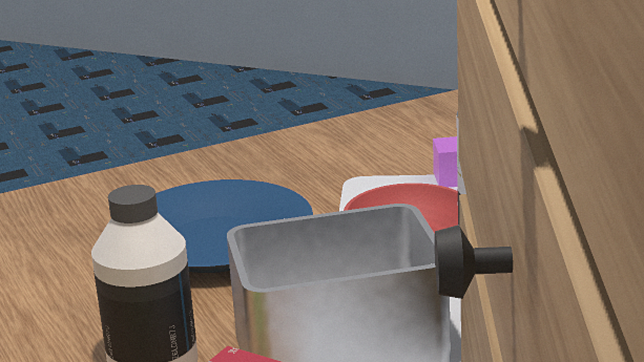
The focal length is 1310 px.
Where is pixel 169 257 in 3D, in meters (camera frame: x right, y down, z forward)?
(-0.095, 0.048, 0.820)

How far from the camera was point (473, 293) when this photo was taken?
679 mm

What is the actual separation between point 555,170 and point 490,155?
143mm

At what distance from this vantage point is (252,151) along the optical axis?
119.4 centimetres

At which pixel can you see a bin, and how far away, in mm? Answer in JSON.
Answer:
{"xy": [343, 311], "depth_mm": 806}

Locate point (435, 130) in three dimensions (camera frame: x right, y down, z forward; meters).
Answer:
(0.105, -0.047, 1.215)

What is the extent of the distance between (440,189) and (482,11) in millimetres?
466

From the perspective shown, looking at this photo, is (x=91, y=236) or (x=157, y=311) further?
(x=91, y=236)

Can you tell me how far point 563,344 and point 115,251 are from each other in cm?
48.8

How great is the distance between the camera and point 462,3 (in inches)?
26.06

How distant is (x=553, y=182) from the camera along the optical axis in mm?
407

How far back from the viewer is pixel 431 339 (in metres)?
0.827

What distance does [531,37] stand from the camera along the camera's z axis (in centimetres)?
40.9

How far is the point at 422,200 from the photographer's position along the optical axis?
1036 mm

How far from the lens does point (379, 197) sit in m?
1.035

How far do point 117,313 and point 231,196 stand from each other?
0.861 feet

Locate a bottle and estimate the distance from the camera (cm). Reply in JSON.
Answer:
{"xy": [144, 292], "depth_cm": 81.8}
